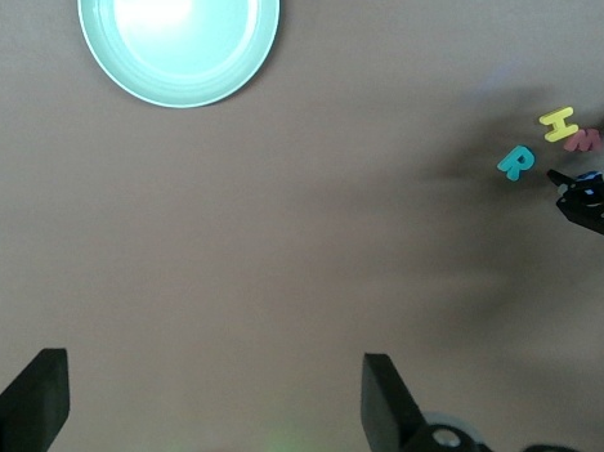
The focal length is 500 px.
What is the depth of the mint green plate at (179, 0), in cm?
49.7
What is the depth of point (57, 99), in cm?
54.4
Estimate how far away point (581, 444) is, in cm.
65.0
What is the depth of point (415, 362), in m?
0.623
